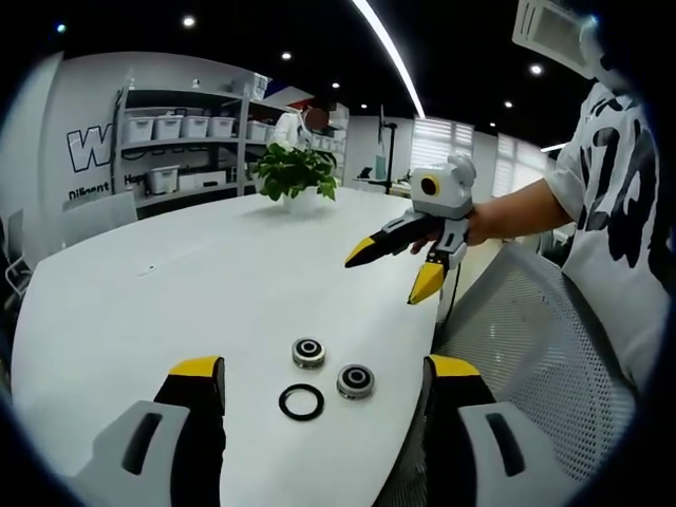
**Question:** Looking at this photo, what's the depth of the spot at pixel (248, 146)?
**Answer:** 2.6 m

**Question:** The spot at pixel (158, 379) and the spot at pixel (171, 157): which of them is farther from the lens?
**Answer:** the spot at pixel (171, 157)

**Question:** Distance of the spot at pixel (310, 270) from the lens?
**Answer:** 0.5 m

**Question:** Okay, the spot at pixel (417, 143) versus the spot at pixel (236, 432): which one's closer to the camera?
**Answer:** the spot at pixel (236, 432)

**Question:** If you stretched a string from the spot at pixel (158, 379) straight to the spot at pixel (396, 135), how long would it be?
**Answer:** 6.0 m

**Question:** Let me know the depth of the spot at pixel (396, 135).
**Answer:** 4.9 m

